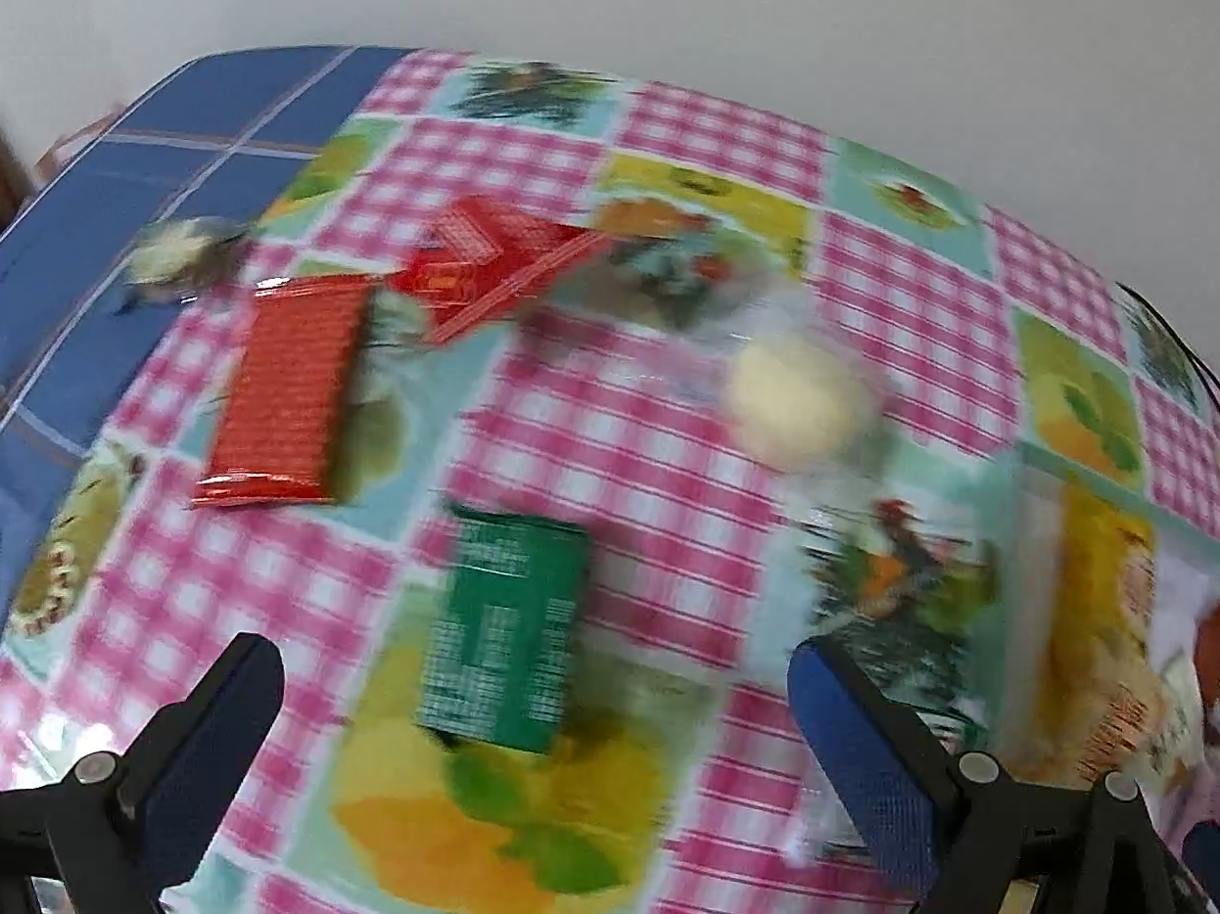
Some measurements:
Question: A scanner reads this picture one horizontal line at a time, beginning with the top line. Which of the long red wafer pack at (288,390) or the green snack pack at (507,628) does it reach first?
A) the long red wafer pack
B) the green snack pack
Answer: A

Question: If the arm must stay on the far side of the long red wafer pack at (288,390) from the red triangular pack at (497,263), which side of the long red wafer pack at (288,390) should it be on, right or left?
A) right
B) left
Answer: B

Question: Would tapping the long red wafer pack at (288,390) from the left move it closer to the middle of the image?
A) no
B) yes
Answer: B

